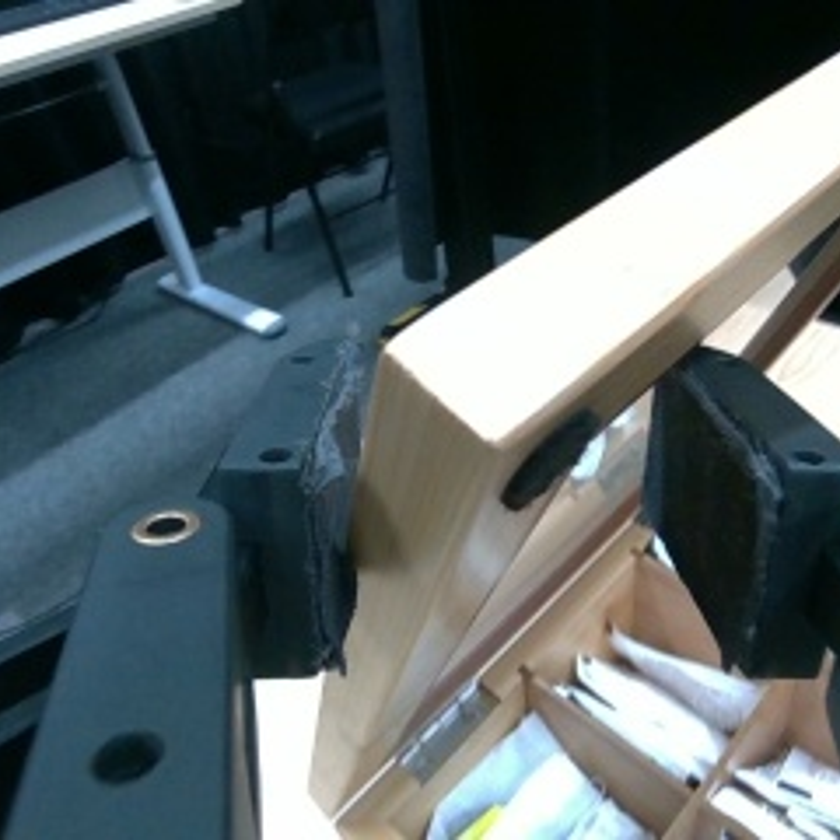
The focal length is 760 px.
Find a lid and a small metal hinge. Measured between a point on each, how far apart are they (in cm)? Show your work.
Lid: pixel (551, 344), depth ≈ 7.2 cm
Small metal hinge: pixel (425, 754), depth ≈ 25.0 cm
Gap in the image plane ≈ 11.9 cm
Depth gap = 25.0 - 7.2 = 17.8 cm
Distance = sqrt(gap in the image plane^2 + depth gap^2) = sqrt(11.9^2 + 17.8^2) = 21.4 cm
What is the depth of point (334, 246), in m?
2.01
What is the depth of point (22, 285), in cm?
198.5
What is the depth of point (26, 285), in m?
2.00
